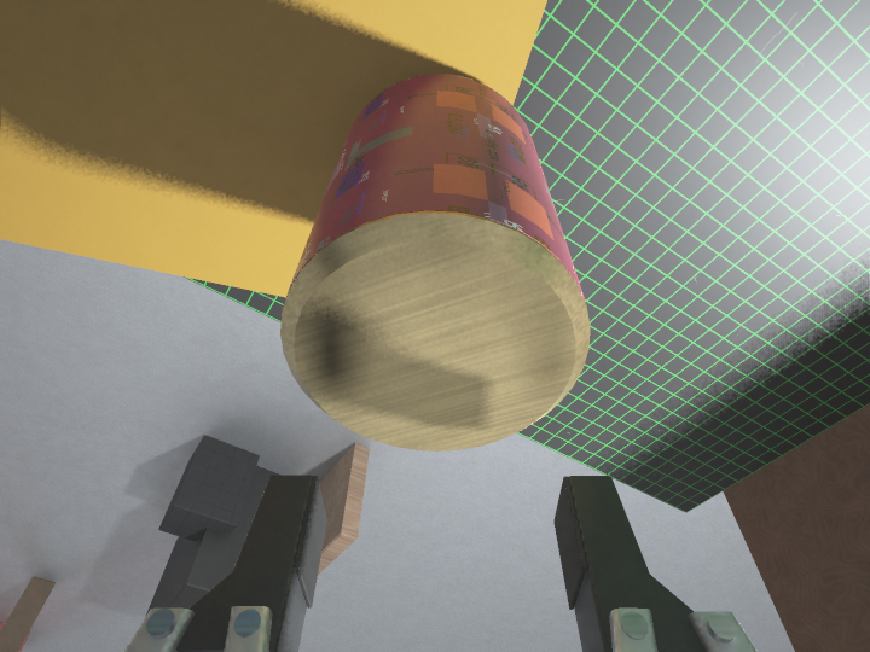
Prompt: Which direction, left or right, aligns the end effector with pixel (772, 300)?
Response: right

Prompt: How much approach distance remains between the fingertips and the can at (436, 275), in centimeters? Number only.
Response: 2.1

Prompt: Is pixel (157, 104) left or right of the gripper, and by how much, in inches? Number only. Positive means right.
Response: -4.1

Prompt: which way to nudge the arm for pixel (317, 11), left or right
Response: left

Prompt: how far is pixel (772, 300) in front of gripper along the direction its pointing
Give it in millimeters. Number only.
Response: 131

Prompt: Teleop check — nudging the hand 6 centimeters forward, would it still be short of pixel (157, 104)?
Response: Yep

